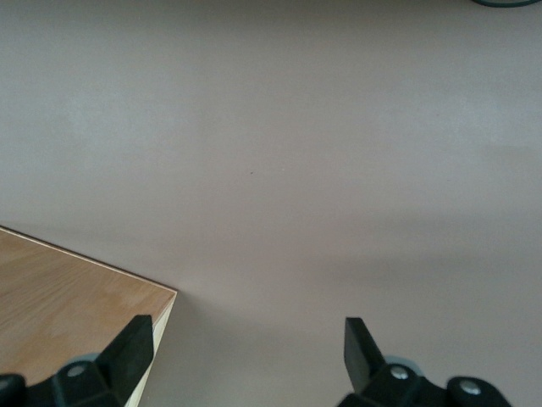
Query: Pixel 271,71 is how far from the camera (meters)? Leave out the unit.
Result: 0.539
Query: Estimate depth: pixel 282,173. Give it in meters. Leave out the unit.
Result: 0.569
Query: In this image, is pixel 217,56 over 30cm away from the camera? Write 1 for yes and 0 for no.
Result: 1
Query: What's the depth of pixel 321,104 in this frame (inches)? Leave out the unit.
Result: 21.5
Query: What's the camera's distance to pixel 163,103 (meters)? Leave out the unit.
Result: 0.552
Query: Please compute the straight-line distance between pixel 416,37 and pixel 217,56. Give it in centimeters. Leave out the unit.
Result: 31.4
